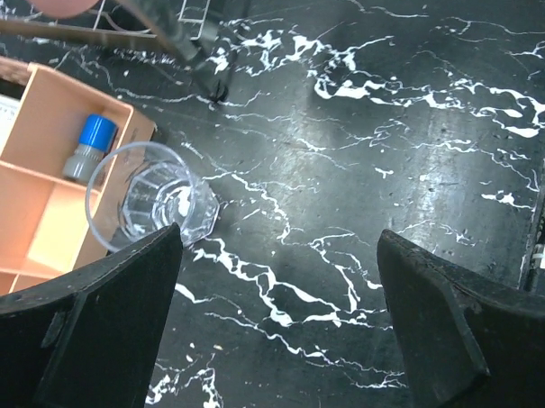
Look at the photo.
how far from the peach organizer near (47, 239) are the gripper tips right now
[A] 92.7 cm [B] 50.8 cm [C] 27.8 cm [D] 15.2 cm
C
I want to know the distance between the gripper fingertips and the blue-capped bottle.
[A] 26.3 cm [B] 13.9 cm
A
